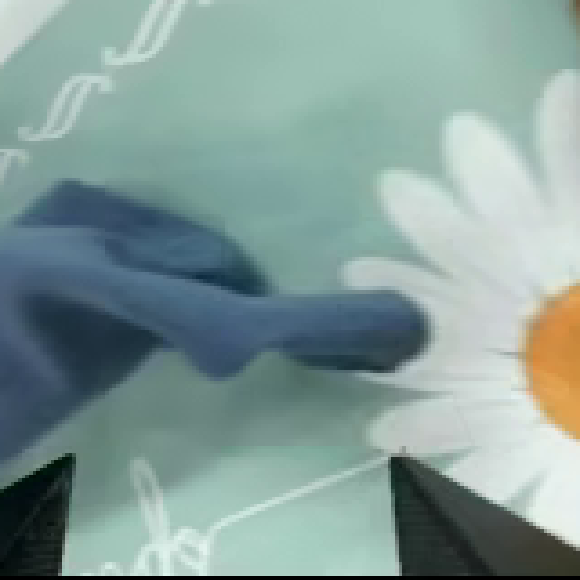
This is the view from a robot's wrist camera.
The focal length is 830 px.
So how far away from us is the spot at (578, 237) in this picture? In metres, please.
Estimated at 0.184 m.
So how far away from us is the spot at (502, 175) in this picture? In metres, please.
Estimated at 0.186 m.
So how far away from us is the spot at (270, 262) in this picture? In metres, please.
Estimated at 0.212 m.
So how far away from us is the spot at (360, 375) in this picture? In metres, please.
Estimated at 0.212 m.
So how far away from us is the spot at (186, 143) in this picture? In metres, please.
Estimated at 0.212 m.
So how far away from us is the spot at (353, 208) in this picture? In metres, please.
Estimated at 0.201 m.
